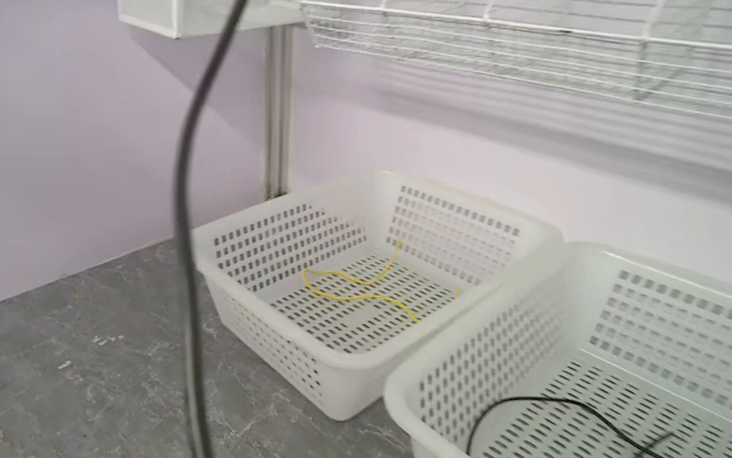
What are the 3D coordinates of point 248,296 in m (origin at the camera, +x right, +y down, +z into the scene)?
(-0.106, 0.057, 0.443)

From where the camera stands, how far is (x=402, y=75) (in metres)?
0.75

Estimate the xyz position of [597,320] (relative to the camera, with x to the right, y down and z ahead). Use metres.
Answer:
(0.225, 0.090, 0.598)

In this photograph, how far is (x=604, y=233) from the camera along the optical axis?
25.20 inches

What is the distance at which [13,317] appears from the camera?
0.53m

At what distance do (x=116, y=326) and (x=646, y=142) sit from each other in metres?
0.59

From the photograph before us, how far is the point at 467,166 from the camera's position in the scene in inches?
28.36

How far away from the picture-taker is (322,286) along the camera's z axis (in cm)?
65.5

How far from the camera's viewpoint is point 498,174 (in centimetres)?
69.6

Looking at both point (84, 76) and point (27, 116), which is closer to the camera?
point (27, 116)

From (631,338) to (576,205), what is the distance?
14.6 cm

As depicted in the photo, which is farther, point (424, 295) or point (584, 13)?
point (424, 295)

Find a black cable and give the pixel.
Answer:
(189,267)

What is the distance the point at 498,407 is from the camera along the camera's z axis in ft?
1.64

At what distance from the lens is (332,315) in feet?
1.98

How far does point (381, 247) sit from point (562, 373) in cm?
27.2

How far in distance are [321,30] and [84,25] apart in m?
0.30

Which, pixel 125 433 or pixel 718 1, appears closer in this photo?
pixel 125 433
